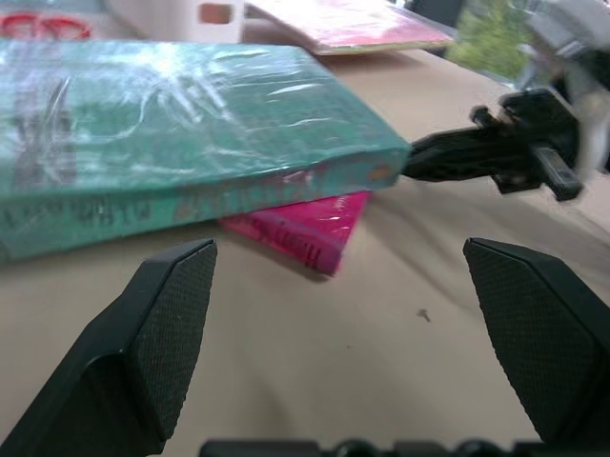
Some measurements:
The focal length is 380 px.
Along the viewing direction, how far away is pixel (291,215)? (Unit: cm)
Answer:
Roughly 20.3 centimetres from the viewpoint.
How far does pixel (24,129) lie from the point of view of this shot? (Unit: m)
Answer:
About 0.173 metres from the camera.
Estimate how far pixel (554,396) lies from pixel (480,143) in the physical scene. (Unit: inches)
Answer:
approx 8.3 inches
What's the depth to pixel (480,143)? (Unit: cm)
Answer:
That's 24.6 centimetres.
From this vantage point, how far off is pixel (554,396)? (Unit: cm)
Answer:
6.9 centimetres, roughly.
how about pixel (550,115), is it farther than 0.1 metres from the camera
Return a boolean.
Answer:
True
